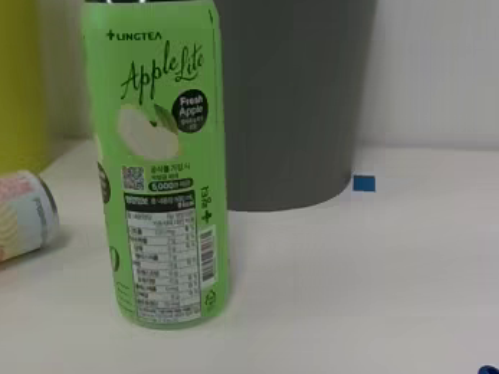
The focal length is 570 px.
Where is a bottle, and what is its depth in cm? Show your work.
Position in the image: (151, 46)
Endpoints: (92, 109), (222, 95)
Size in pixels = √((222 - 92)² + (109 - 95)²) = 131 px
Physical size ≈ 5.9 cm
Depth = focal length × physical size / size in pixels = 570 × 5.9 / 131 = 25.7 cm
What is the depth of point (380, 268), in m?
0.36
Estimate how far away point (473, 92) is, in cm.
55.0
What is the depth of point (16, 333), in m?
0.30
